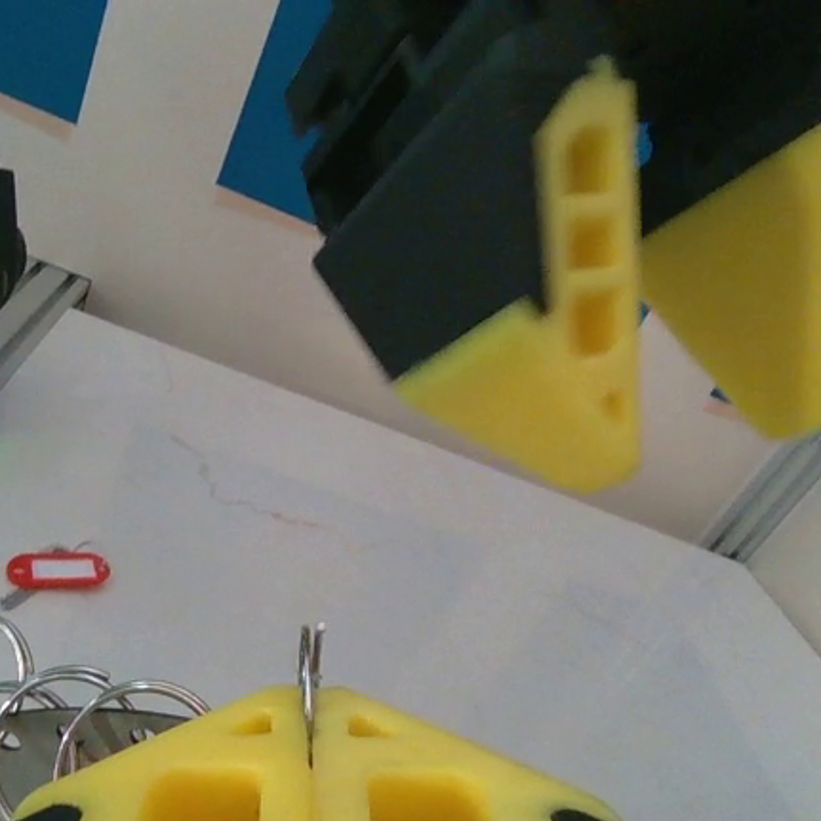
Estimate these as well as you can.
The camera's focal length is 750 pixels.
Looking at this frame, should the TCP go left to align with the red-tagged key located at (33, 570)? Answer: Yes
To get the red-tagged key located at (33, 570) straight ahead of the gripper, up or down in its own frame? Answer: Down
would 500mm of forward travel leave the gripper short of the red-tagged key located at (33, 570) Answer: No
